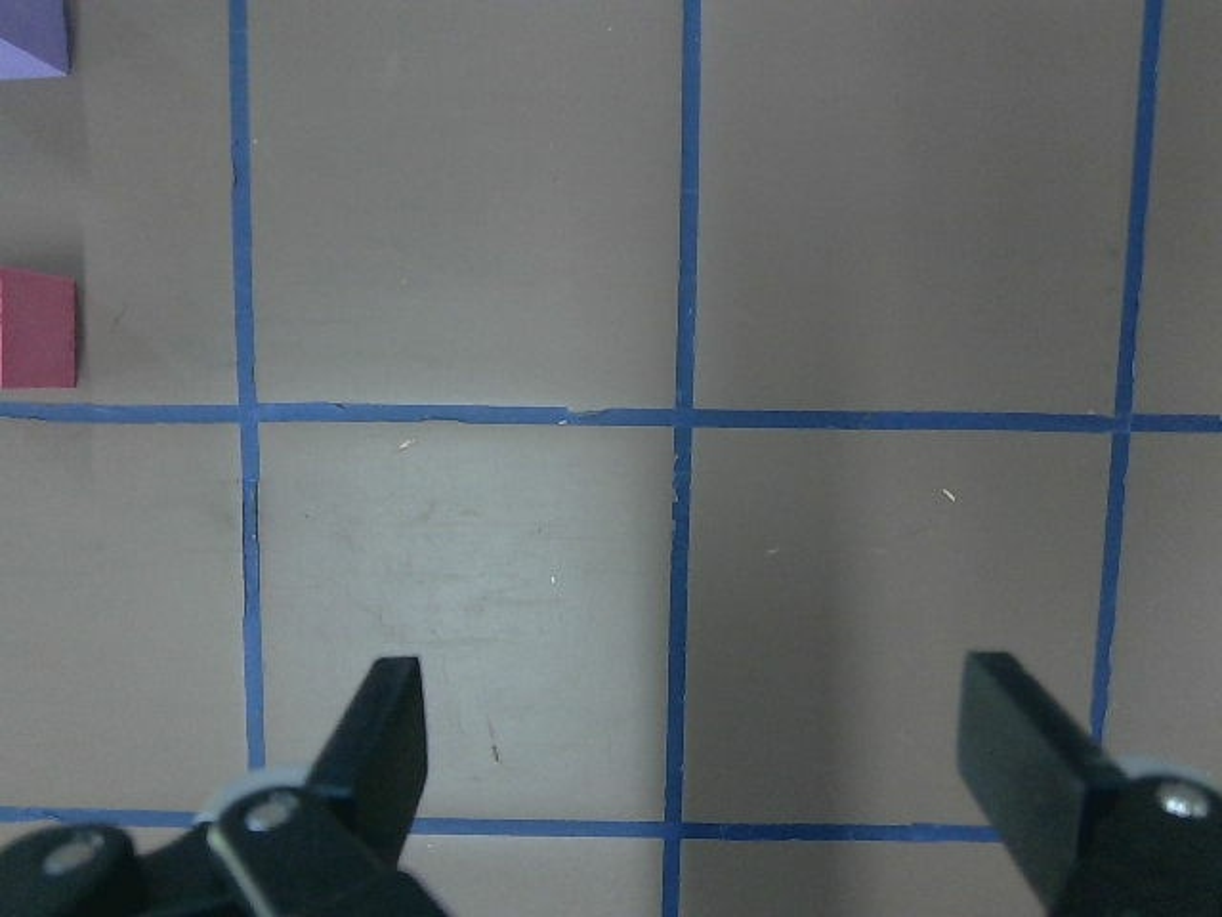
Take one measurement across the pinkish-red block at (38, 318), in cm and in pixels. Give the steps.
Actual span ≈ 5.8 cm
Edges: (38, 274), (38, 386)
Span in the image = 386 - 274 = 112 px
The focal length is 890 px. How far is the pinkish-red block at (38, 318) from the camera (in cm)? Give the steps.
Depth = focal length · actual span / span in the image = 890 · 5.8 / 112 = 46.1 cm
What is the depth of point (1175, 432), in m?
0.488
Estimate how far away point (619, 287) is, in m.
0.482
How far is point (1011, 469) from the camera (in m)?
0.491
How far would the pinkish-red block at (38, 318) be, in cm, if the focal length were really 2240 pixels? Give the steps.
Depth = focal length · actual span / span in the image = 2240 · 5.8 / 112 = 116.0 cm
